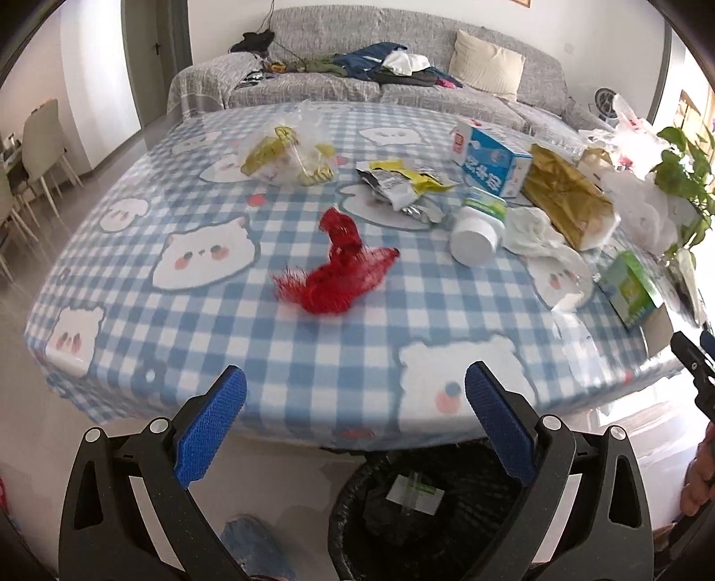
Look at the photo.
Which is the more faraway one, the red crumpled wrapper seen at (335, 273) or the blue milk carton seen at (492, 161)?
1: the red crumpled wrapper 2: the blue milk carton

2: the blue milk carton

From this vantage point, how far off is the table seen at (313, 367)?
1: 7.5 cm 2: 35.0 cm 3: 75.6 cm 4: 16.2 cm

4: 16.2 cm

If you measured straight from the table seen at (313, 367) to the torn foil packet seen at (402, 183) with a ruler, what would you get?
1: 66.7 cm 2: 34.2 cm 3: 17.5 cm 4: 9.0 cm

3: 17.5 cm

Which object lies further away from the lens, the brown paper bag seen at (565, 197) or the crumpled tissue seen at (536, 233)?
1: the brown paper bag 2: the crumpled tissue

1: the brown paper bag

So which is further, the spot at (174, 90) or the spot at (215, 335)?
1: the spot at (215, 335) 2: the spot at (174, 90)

2: the spot at (174, 90)

